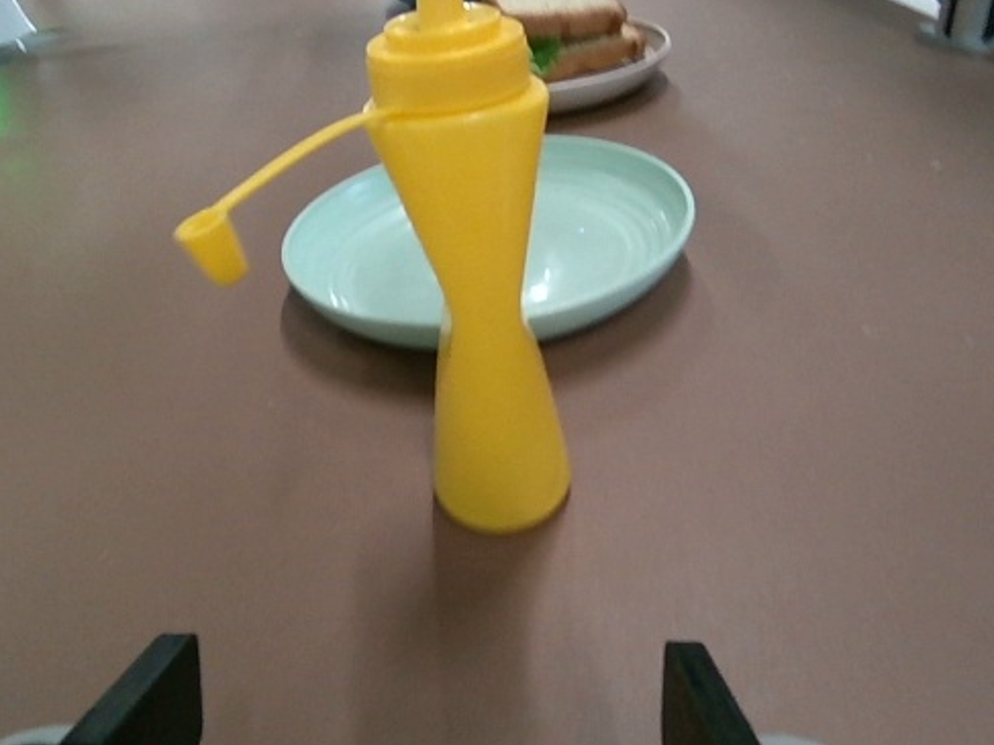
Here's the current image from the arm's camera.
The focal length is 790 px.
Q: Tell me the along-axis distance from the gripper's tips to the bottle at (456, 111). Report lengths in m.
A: About 0.033 m along the axis.
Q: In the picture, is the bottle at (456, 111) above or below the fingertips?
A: In the picture, the bottle at (456, 111) is above the fingertips.
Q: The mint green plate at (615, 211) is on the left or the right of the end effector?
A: Going by the photo, right.
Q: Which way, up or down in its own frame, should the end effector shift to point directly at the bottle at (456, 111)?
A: Move up.
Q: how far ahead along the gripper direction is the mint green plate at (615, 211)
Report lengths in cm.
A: 25.6 cm from the fingertips.
